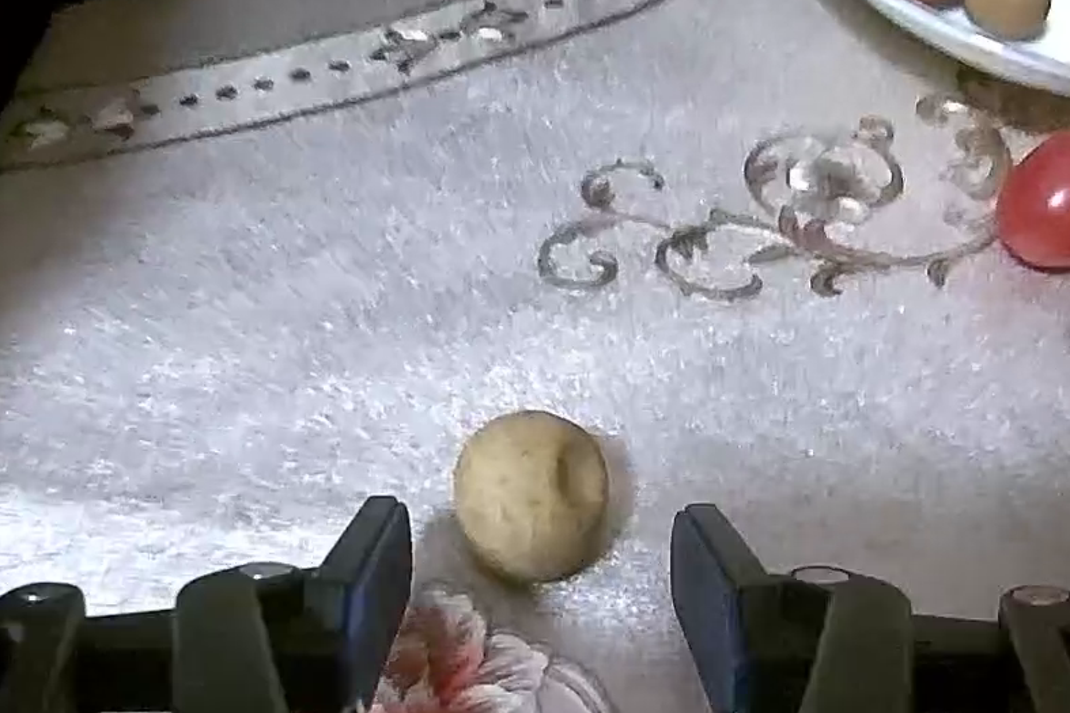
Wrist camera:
Could you tell me the width of the small tan longan-like fruit seen at (530, 495)? In inches, please. Digits only.
1.0
Who's farther from the camera here, the floral cloth seen at (288, 298) or the small tan longan-like fruit seen at (530, 495)?
floral cloth
How far is the small tan longan-like fruit seen at (530, 495) to the floral cloth seen at (288, 298)? In inches, please. Digits only.
3.2
